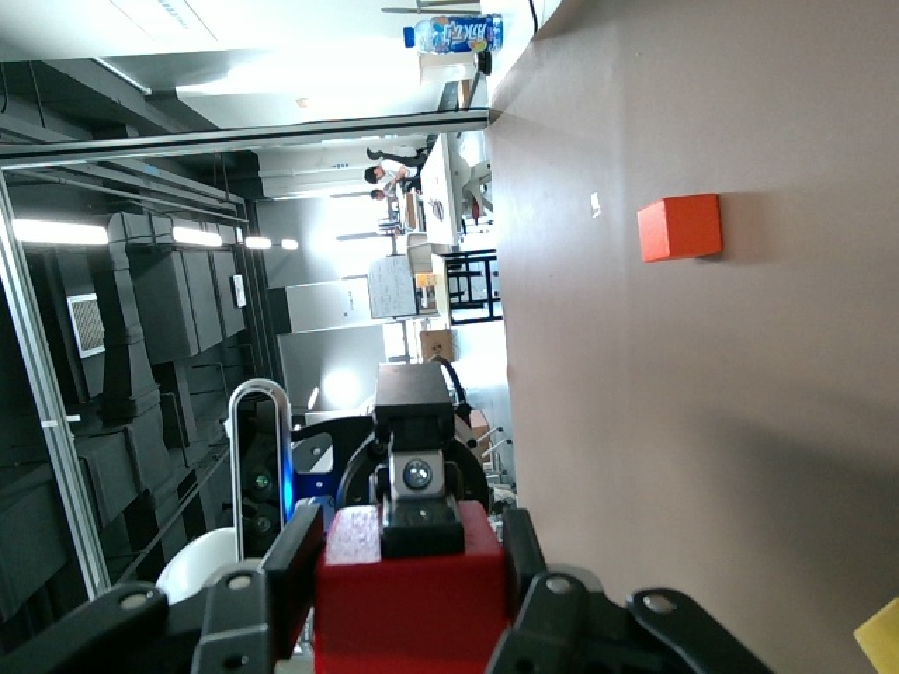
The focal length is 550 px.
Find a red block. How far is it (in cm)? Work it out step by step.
Position in the image: (679, 225)
Edges: (639, 231), (720, 223)
Span in the image = √((720 − 639)² + (231 − 223)²) = 81 px
Physical span ≈ 6.7 cm
Depth = focal length × physical span ÷ span in the image = 550 × 6.7 ÷ 81 = 45.5 cm
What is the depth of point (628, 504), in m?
0.726
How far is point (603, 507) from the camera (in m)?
0.824
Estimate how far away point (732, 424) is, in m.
0.470
